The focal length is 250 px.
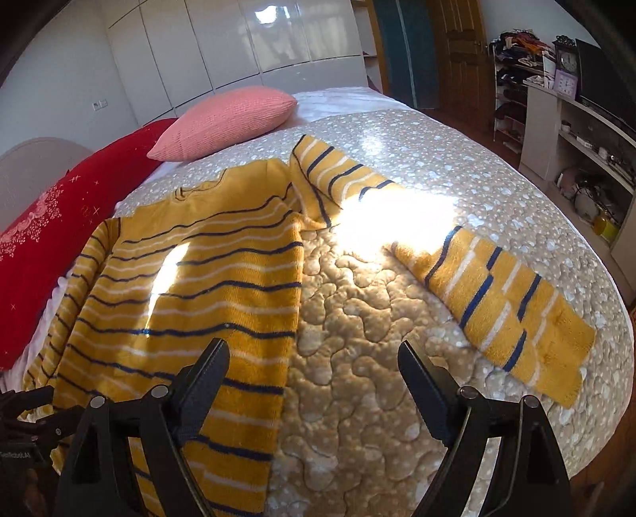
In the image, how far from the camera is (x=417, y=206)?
0.621 feet

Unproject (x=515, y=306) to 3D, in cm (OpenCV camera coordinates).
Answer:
(14.0, 2.3, 12.6)

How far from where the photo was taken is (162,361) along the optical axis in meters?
0.158

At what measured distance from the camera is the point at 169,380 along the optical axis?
0.470 feet

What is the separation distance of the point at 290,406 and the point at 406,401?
69 mm

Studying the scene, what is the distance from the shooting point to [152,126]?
766 mm

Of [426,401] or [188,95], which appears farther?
[188,95]

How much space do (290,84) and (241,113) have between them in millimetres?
1606

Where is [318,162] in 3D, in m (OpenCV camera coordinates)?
(0.005, -0.122, 0.249)

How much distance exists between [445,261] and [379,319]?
0.201 ft

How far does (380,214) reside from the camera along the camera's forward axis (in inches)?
7.69

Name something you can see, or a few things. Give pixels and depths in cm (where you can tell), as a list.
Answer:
- pink pillow (227,119): 48.1 cm
- quilted spotted bedspread (457,167): 26.9 cm
- wooden door (465,52)
- red pillow (60,223)

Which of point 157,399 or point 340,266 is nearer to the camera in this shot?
point 157,399

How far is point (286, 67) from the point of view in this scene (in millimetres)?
1453

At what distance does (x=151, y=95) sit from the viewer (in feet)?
4.595

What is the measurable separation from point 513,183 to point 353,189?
9.18 inches

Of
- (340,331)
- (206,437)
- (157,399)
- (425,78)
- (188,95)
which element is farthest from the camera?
(425,78)

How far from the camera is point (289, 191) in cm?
28.5
